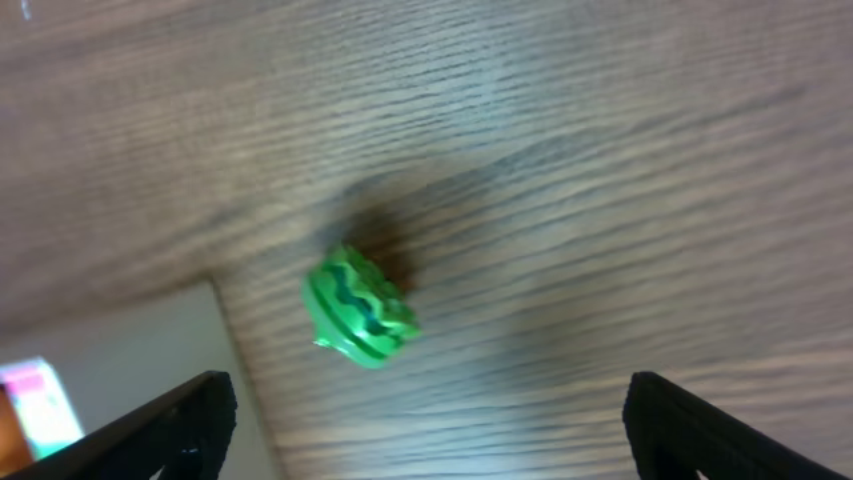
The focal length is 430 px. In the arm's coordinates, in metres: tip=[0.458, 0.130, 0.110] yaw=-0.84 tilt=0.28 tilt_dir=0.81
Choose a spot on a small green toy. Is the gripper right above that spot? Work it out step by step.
Small green toy: at (363, 315)
Spot straight below the gripper: (428, 276)
Error right in the image ≈ -0.024 m
Error up in the image ≈ -0.004 m
Image right, in the arm's axes = (cos(yaw), sin(yaw)) = (cos(-0.84), sin(-0.84)) = (0.667, -0.745)
Image up, in the arm's axes = (-sin(yaw), cos(yaw)) = (0.745, 0.667)
Move = error right × image right + error up × image up = -0.024 × (0.667, -0.745) + (-0.004) × (0.745, 0.667) = (-0.019, 0.015) m
New position = tip + move = (0.458, 0.130) + (-0.019, 0.015) = (0.439, 0.145) m
Distance to move = √((-0.019)² + 0.015²) = 0.024 m
Lined up (within 0.02 m)? 0.024 ≥ 0.02, so no
